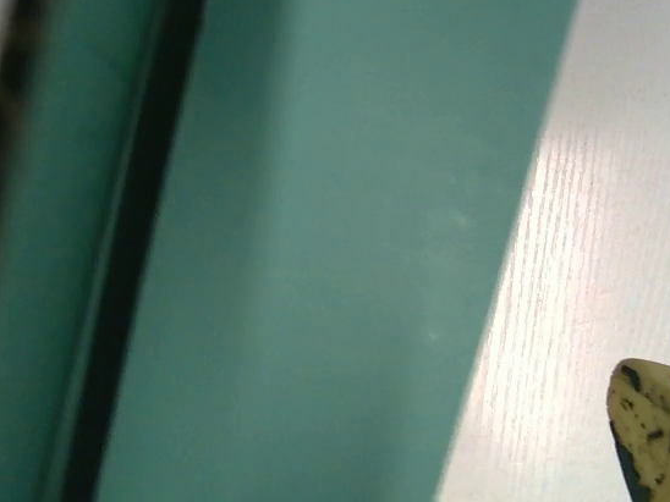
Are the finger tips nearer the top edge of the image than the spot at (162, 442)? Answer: Yes
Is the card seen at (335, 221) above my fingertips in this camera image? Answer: Yes
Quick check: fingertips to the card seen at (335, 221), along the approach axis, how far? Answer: 74 mm
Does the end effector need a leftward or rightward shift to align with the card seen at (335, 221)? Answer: Left
